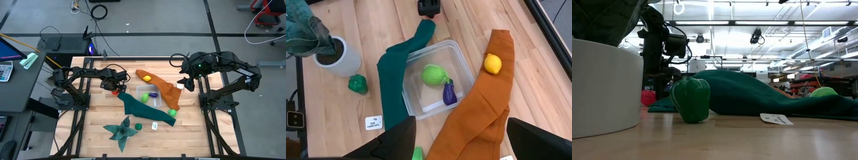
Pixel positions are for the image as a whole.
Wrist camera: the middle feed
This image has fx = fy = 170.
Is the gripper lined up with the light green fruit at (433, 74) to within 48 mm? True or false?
False.

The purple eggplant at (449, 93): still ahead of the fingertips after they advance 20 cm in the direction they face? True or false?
True.

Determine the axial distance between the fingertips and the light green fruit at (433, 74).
Looks like 33.0 cm.

